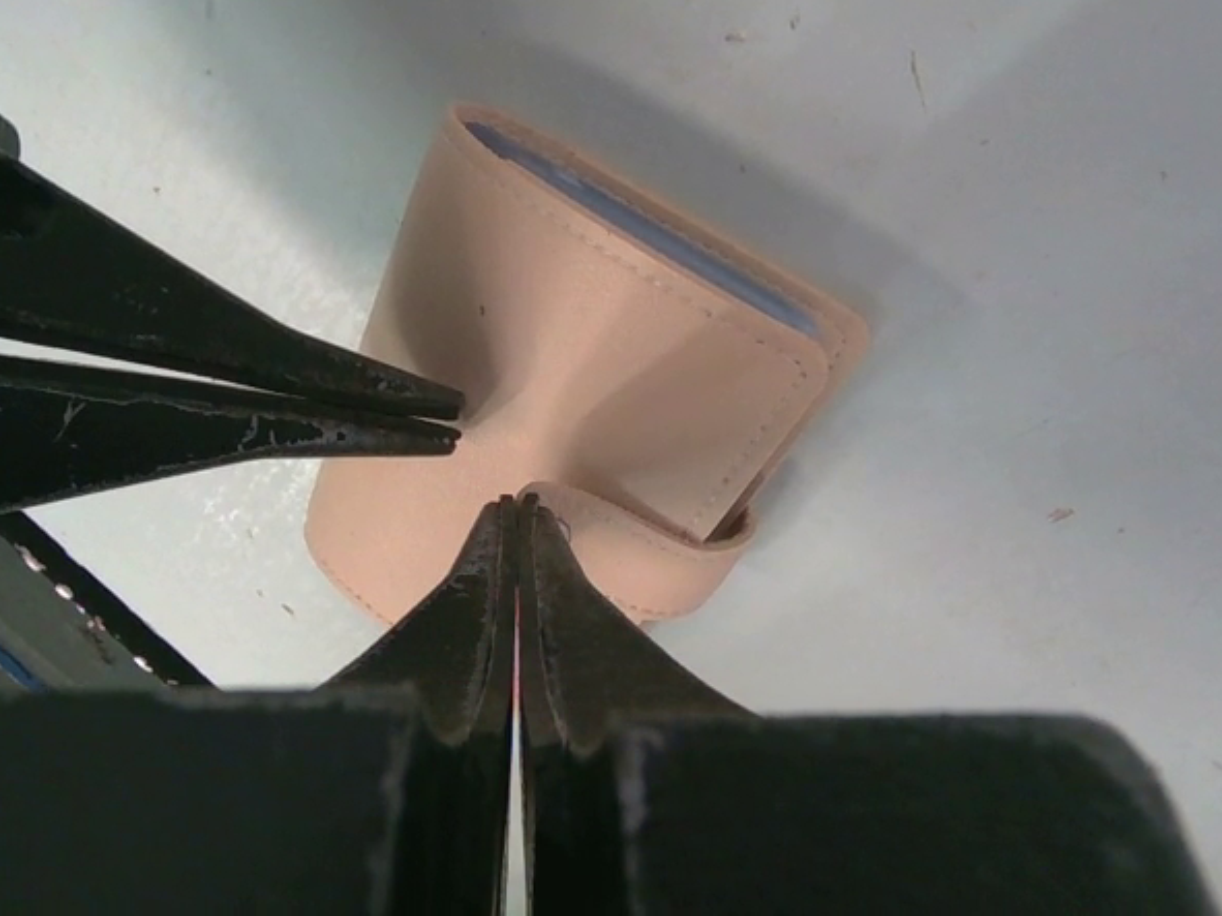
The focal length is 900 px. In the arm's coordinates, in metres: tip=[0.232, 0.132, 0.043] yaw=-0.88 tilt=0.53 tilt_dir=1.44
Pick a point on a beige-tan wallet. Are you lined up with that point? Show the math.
Beige-tan wallet: pixel (644, 356)
Going straight down, the gripper lands at: (539, 489)
Gap right in the picture ≈ 0.018 m
Gap up in the picture ≈ 0.029 m
Picture right, in the arm's axes = (cos(yaw), sin(yaw)) = (cos(-0.88), sin(-0.88)) = (0.637, -0.771)
Picture up, in the arm's axes = (-sin(yaw), cos(yaw)) = (0.771, 0.637)
Move = gap right × picture right + gap up × picture up = 0.018 × (0.637, -0.771) + 0.029 × (0.771, 0.637) = (0.034, 0.005) m
New position = tip + move = (0.232, 0.132) + (0.034, 0.005) = (0.266, 0.137) m
Length of the move = √(0.034² + 0.005²) = 0.034 m
Lined up (within 0.02 m)? 0.034 ≥ 0.02, so no
